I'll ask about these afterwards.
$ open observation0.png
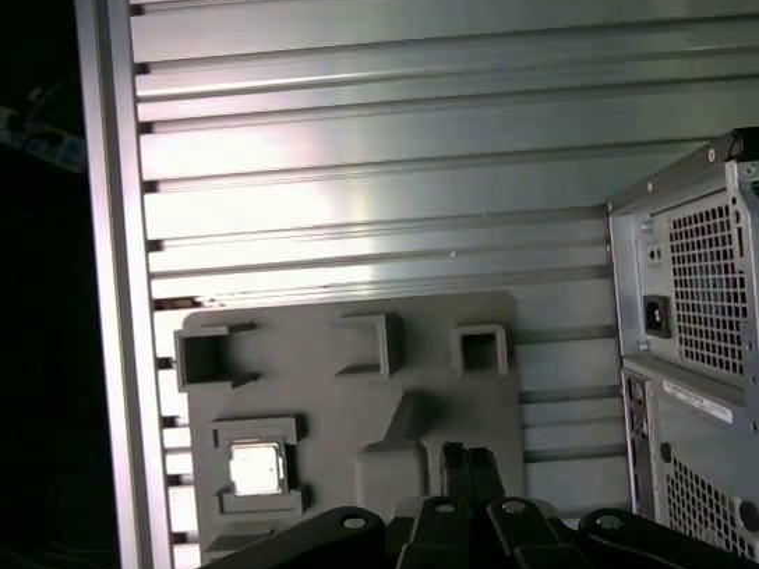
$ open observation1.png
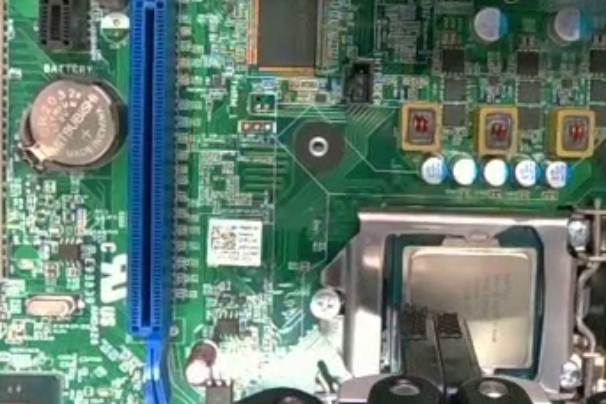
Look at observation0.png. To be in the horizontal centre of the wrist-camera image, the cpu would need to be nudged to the right.
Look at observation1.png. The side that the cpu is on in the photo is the right.
